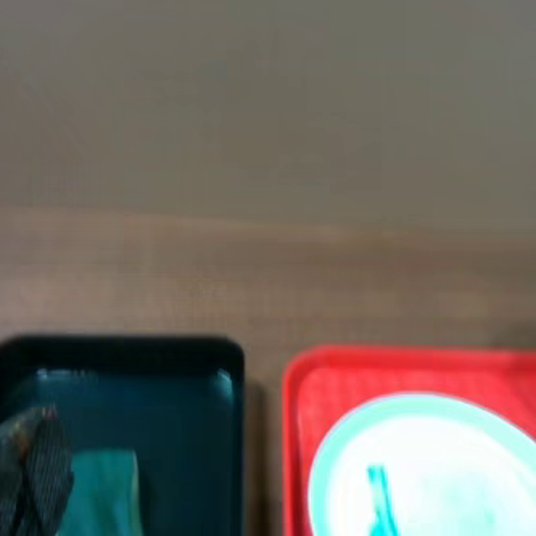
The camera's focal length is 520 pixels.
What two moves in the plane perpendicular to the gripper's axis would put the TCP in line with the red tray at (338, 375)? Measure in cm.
0.7 centimetres to the right; 22.5 centimetres down
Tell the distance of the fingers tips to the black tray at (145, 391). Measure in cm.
about 35.5 centimetres
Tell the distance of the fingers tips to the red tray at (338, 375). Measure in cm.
about 36.3 centimetres
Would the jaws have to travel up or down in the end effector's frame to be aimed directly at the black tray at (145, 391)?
down
